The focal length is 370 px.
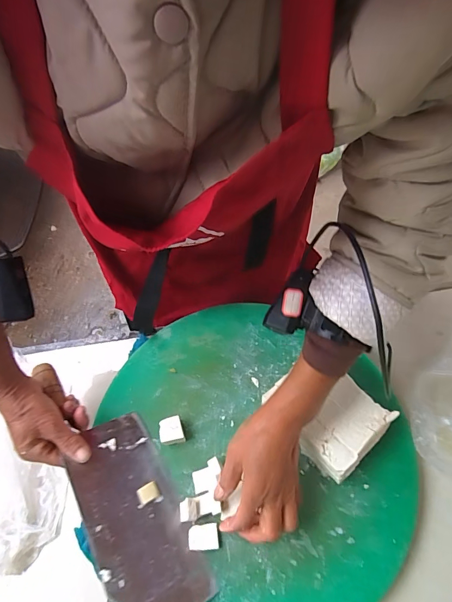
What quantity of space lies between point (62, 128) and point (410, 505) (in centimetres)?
51.4

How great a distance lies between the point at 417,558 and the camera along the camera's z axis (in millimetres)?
430

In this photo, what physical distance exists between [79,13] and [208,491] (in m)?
0.45

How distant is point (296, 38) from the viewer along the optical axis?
17.7 cm

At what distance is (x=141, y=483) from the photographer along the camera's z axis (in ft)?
1.47

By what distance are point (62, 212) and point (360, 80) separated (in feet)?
5.90

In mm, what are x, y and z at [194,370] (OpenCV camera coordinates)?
(-46, 102, 535)

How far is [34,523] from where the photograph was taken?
1.507ft

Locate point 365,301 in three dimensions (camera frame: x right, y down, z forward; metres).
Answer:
(0.128, 0.000, 0.335)

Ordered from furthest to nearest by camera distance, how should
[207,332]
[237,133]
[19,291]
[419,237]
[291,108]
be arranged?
[207,332] > [19,291] > [419,237] > [237,133] > [291,108]

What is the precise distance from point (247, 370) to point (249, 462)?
17.0 cm

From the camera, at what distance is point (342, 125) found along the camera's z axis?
218mm

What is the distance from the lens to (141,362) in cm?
54.9

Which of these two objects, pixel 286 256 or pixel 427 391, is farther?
pixel 286 256

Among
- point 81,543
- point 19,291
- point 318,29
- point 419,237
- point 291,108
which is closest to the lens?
point 318,29

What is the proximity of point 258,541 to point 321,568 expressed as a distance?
7.7cm

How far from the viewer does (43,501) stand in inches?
18.80

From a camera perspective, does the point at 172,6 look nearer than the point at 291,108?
Yes

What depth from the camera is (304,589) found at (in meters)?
0.39

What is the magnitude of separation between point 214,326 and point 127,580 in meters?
0.33

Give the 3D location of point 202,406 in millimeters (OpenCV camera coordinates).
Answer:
(-32, 146, 504)

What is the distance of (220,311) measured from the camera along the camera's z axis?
0.59 meters

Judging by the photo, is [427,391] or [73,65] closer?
[73,65]
